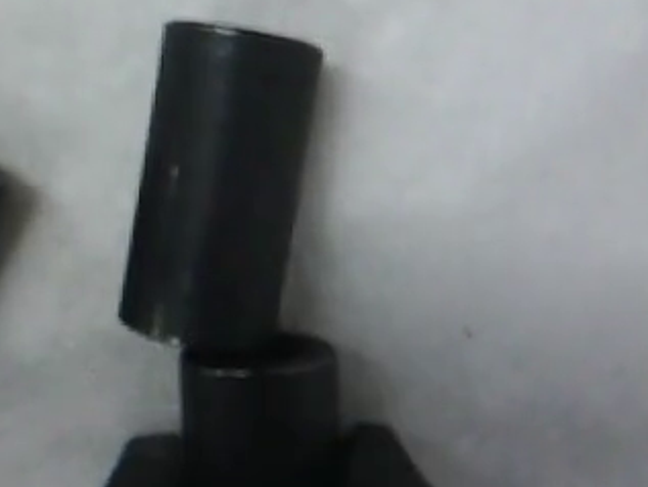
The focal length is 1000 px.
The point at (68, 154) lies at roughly 118 millimeters from the camera.
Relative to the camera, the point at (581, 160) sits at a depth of 120 millimeters.
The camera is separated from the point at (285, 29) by 117 millimeters.
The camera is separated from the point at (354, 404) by 123 millimeters.
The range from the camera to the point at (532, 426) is 123 millimeters.
